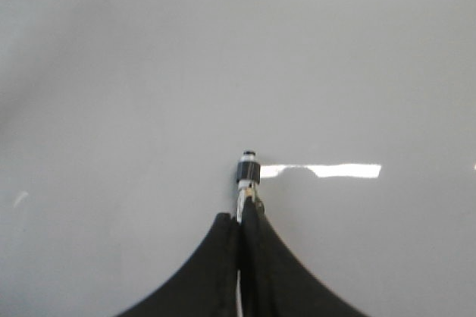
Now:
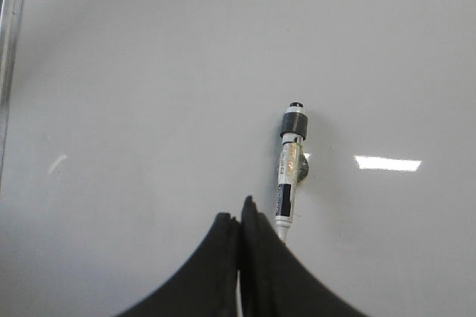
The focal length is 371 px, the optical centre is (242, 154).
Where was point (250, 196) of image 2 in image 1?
hidden
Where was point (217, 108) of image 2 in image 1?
[175, 159]
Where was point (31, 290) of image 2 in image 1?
out of view
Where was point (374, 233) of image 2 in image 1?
[326, 265]
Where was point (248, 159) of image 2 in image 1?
[208, 205]
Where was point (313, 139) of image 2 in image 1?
[266, 182]
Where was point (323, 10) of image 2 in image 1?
[266, 65]
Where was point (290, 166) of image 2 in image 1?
hidden
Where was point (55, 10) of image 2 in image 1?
[12, 74]
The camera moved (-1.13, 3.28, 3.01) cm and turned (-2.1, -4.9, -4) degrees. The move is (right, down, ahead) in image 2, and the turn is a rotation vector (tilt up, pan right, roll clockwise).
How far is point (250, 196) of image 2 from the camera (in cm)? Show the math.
Match in image 1: hidden, so can't triangulate
Depth: about 34.7 cm
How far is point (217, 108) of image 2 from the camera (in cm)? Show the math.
Match in image 1: (175, 159)
Lens distortion: small
Without the rotation = (175, 159) rotated by (2.1, 4.9, 4) degrees = (208, 142)
Parallax in y = 142 - 108 = 34 px
Pixels from centre = 142 - 154 = -12 px
Depth = (focal length * move down - pixels from centre * move ahead) / parallax = (371 * 3.28 - (-12) * 3.01) / 34 = (1216.88 - (-36.12)) / 34 = 1253 / 34 = 36.9 cm
